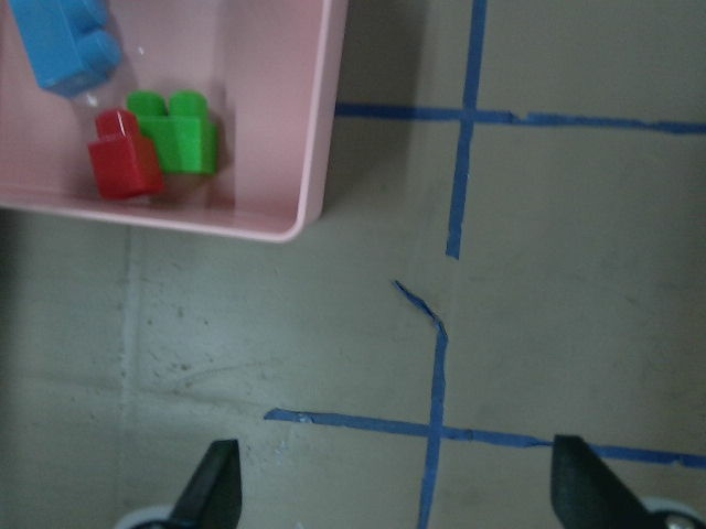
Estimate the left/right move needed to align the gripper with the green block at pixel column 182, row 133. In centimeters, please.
Left 13.2 cm
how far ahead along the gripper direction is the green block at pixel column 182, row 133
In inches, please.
8.3 in
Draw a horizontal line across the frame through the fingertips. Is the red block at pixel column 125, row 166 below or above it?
Above
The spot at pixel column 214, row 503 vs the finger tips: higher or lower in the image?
Lower
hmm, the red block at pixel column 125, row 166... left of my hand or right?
Left
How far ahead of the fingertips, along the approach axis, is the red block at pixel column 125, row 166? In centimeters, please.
18.6 cm
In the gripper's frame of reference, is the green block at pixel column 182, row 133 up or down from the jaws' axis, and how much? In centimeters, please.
Up 12.6 cm
